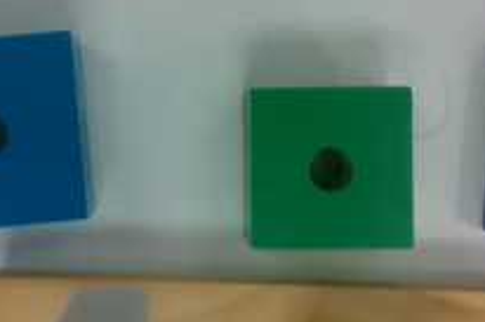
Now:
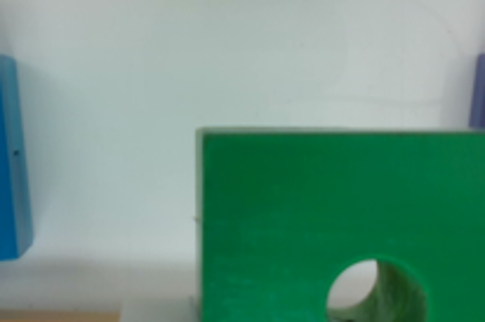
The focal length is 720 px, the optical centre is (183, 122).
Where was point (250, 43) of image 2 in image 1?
[293, 26]
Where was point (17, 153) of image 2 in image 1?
[84, 125]
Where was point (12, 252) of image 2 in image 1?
[82, 212]
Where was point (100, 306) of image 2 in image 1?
[156, 269]
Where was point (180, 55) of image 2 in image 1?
[229, 37]
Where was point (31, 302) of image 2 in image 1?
[93, 265]
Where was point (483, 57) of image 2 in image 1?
out of view
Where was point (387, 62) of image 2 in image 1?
[419, 42]
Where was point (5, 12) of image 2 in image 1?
[71, 0]
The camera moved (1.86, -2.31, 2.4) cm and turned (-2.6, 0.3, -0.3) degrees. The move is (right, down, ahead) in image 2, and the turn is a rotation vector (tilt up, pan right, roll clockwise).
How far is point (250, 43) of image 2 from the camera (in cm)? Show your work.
In image 1: (293, 26)
Lens distortion: small
Without the rotation = (293, 26) rotated by (2.6, -0.3, 0.3) degrees = (291, -7)
Parallax in y = -7 − 43 = -50 px
Pixels from centre = -7 − 122 = -129 px
Depth = (focal length × move down − pixels from centre × move ahead) / parallax = (720 × (-2.31) − (-129) × 2.4) / (-50) = (-1663.2 − (-309.6)) / (-50) = -1353.6 / (-50) = 27.1 cm
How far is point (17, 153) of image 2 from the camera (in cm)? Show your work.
In image 1: (84, 125)
Lens distortion: small
Without the rotation = (84, 125) rotated by (2.6, -0.3, 0.3) degrees = (80, 92)
Parallax in x = 80 − 17 = 63 px
Pixels from centre = 80 − 183 = -103 px
Depth = (focal length × move right − pixels from centre × move ahead) / parallax = (720 × 1.86 − (-103) × 2.4) / 63 = (1339.2 − (-247.2)) / 63 = 1586.4 / 63 = 25.2 cm
